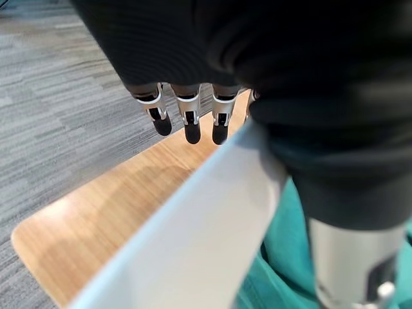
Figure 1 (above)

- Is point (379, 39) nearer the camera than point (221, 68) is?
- yep
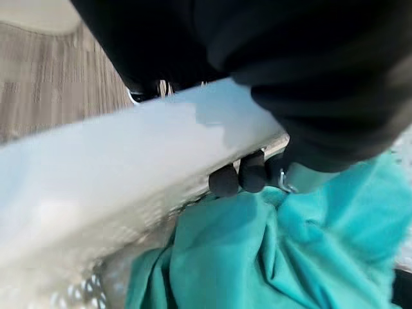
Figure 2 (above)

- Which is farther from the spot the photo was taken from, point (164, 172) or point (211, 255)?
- Point (211, 255).
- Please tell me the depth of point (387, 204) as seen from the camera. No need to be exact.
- 172 millimeters or so.
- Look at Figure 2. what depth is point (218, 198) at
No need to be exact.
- Around 163 millimeters.
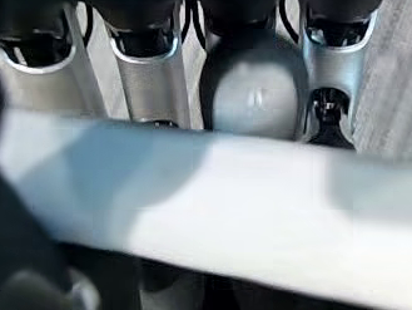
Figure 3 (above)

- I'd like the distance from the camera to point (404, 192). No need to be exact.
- 86 millimeters from the camera.
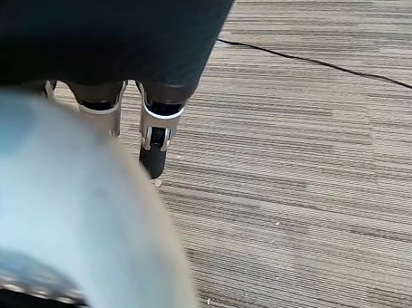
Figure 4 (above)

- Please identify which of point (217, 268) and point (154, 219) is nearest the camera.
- point (154, 219)
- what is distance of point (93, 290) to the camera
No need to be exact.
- About 67 millimeters from the camera.
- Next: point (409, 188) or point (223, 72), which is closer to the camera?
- Point (409, 188) is closer.
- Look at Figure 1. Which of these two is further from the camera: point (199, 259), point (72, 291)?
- Point (72, 291) is deeper.
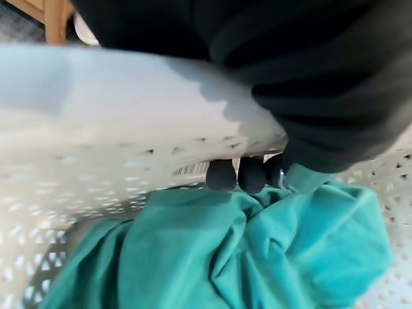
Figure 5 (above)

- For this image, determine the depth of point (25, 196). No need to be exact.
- I'd estimate 89 millimeters.
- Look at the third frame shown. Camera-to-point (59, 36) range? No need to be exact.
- The camera is 139 millimeters from point (59, 36).
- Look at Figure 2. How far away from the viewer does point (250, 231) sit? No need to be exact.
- I'd say 139 millimeters.
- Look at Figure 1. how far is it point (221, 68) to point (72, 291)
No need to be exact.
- Straight line: 204 millimeters.
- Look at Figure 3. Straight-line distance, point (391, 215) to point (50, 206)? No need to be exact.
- Best guess: 84 millimeters.
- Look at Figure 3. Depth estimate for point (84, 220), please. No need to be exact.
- About 106 millimeters from the camera.
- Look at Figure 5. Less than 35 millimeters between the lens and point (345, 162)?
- nope
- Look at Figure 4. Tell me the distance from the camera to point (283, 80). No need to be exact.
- About 726 millimeters.
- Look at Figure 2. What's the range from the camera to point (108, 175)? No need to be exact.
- The depth is 55 millimeters.
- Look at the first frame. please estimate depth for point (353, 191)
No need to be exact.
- 60 millimeters or so.
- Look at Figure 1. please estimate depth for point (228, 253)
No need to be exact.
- I'd estimate 64 millimeters.
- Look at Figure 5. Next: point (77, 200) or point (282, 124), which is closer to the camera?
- Pretty sure it's point (282, 124).
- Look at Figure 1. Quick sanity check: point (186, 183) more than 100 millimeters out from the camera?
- nope
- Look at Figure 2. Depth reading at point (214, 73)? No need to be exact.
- The camera is 81 millimeters from point (214, 73).
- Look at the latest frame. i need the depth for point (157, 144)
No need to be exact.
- Close to 63 millimeters.
